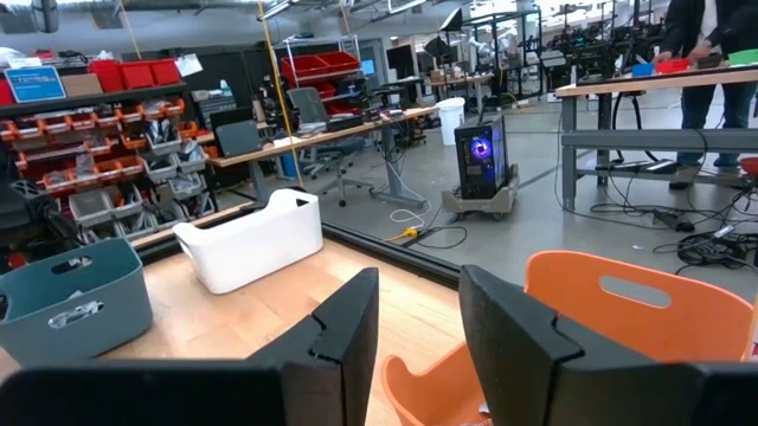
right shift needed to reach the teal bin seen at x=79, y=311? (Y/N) N
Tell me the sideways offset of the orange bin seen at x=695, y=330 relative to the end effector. Right 19.7cm
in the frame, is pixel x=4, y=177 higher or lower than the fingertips Higher
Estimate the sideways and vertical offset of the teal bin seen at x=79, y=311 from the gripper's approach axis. Left 32.9cm / down 17.9cm
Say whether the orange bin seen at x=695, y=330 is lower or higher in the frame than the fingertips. Lower
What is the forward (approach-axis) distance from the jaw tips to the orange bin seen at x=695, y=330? 11.3cm
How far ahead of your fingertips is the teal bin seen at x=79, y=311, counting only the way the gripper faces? 24.2cm
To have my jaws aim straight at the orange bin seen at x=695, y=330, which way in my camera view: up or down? Down
